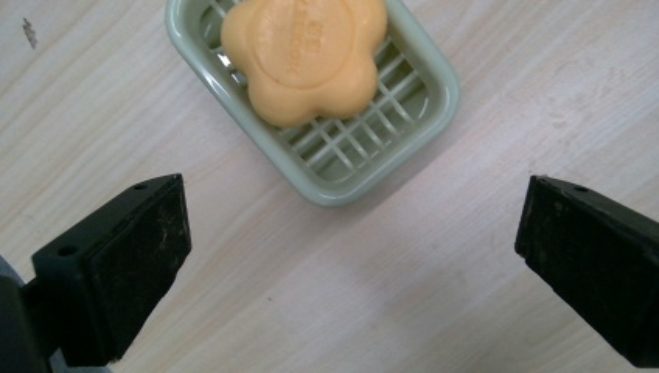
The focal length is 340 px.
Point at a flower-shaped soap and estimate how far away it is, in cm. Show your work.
Location: (300, 44)
Edge pixels: (233, 63), (373, 63)
Size in pixels = 373 - 233 = 140 px
Real size ≈ 5.4 cm
Depth = focal length * real size / size in pixels = 340 * 5.4 / 140 = 13.1 cm
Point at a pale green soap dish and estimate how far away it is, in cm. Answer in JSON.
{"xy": [334, 156], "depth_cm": 17.9}
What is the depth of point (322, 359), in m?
0.20
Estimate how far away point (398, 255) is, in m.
0.19
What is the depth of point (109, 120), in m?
0.19
